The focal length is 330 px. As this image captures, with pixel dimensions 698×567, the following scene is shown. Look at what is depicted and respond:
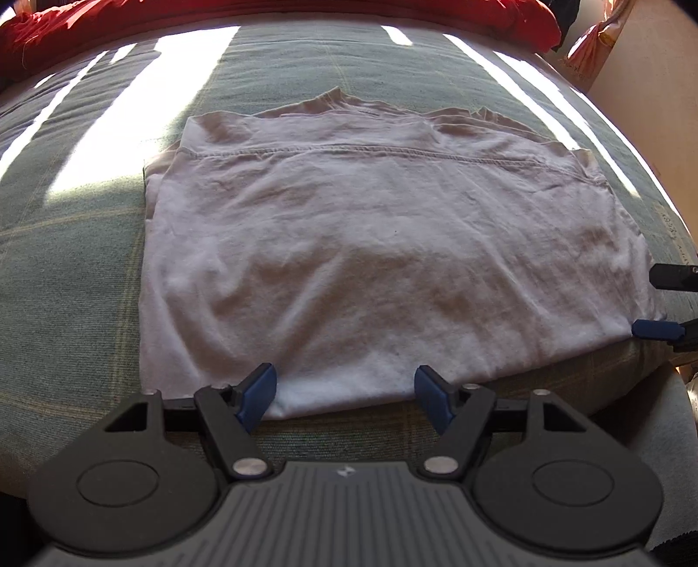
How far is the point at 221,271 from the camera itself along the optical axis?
17.2cm

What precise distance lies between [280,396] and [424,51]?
0.56 meters

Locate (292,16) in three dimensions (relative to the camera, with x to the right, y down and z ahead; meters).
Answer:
(-0.108, -0.567, 0.489)

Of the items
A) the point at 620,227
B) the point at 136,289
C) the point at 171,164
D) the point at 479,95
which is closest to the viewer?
the point at 136,289

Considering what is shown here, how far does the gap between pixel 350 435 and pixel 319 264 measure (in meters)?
0.09

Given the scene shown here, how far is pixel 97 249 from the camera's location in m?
0.18

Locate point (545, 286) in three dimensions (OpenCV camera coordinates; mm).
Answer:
(143, -3, 200)

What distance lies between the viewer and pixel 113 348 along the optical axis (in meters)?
0.15

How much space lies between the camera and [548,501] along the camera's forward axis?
43 millimetres

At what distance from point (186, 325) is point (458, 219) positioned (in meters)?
0.19

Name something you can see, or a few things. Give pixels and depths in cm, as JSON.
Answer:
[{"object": "bed", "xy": [78, 279], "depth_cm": 16.3}, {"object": "white T-shirt", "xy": [384, 261], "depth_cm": 18.8}]

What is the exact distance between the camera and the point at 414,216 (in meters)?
0.21

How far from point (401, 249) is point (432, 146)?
5.07 inches

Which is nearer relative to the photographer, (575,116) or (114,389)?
(114,389)

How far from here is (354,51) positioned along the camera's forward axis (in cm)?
39.0

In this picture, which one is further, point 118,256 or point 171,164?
point 171,164

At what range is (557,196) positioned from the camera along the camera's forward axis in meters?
0.25

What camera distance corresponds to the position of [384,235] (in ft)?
0.65
